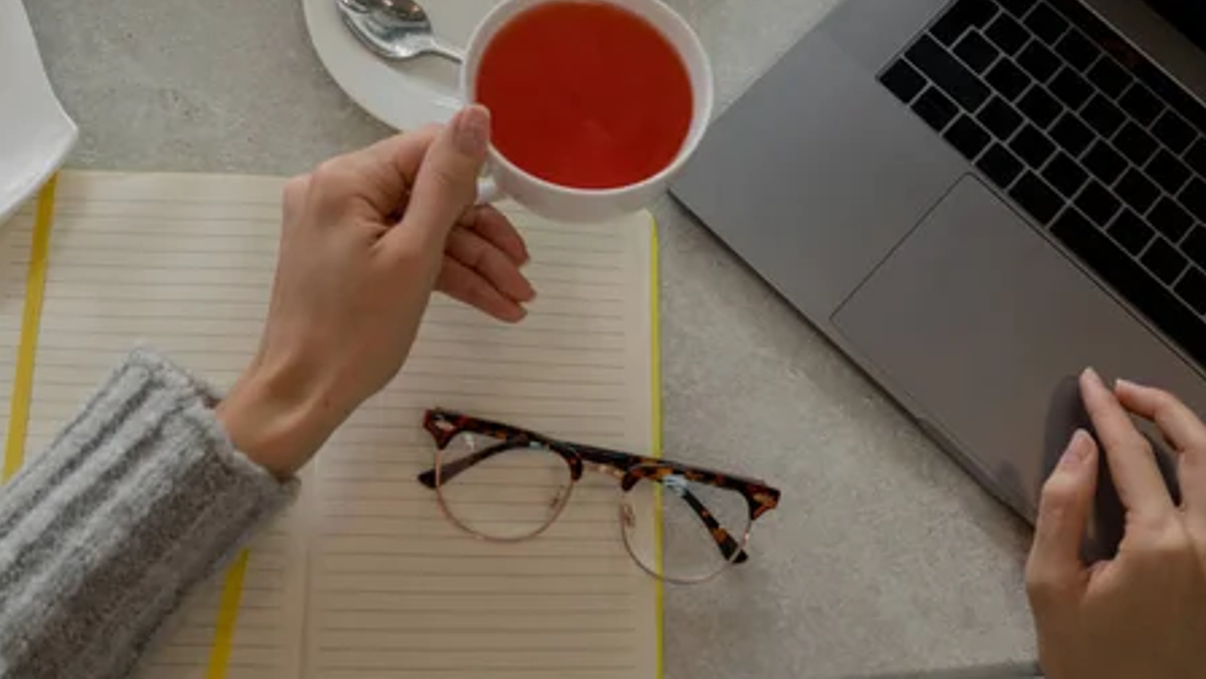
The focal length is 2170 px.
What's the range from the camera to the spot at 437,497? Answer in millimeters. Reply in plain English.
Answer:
The spot at 437,497 has a depth from the camera of 860 mm.
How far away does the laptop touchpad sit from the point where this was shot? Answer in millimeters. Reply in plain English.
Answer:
In this image, the depth of the laptop touchpad is roughly 896 mm.
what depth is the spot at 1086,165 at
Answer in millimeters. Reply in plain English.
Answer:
Along the camera's viewing axis, the spot at 1086,165 is 920 mm out.
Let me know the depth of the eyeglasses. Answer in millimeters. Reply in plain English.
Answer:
The distance from the camera to the eyeglasses is 868 mm.
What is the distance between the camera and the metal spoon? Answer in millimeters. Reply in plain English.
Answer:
In camera coordinates, the metal spoon has a depth of 911 mm.
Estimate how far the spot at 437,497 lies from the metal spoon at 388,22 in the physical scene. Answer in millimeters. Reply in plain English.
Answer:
The metal spoon at 388,22 and the spot at 437,497 are 198 mm apart.
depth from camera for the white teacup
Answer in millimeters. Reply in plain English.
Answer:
The white teacup appears at a camera distance of 792 mm.
